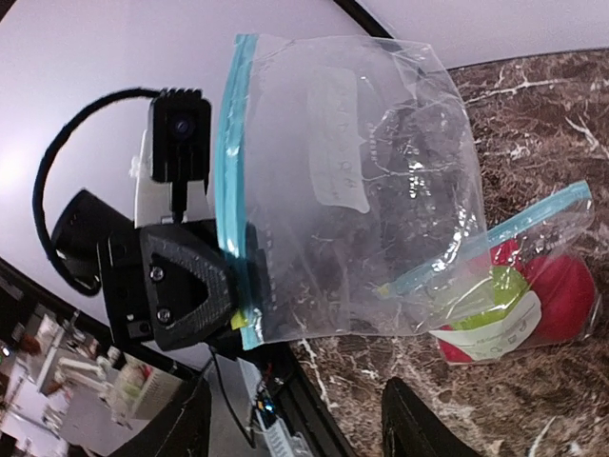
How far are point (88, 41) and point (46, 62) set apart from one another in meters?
0.107

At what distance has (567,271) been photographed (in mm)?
190

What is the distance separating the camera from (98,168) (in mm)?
604

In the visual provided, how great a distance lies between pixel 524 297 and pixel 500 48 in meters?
0.596

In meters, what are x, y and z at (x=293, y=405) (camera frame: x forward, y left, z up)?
(0.469, 0.003, -0.279)

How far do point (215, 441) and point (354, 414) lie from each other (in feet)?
1.187

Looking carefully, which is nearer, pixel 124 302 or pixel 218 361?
pixel 124 302

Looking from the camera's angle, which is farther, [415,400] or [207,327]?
[207,327]

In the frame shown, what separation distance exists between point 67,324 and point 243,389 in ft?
2.060

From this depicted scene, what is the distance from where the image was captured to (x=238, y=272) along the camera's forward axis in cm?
11.8

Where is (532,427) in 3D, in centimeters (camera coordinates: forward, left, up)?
(20.2, -21.4, -17.9)

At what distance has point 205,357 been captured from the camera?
2.606 feet

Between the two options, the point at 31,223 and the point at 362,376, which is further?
the point at 31,223

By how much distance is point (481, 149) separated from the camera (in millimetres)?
452

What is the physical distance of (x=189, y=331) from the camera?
0.132m

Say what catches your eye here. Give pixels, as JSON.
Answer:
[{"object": "clear zip-top bag", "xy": [351, 189]}]

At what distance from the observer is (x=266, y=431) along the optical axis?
473mm

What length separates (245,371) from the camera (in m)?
0.629
